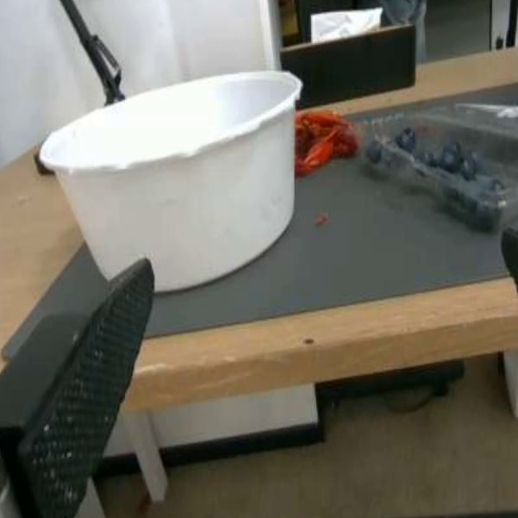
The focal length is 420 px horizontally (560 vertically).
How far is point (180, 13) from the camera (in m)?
0.821
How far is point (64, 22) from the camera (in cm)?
84.3
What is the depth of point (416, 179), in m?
0.409
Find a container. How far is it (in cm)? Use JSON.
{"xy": [177, 172], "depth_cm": 28.3}
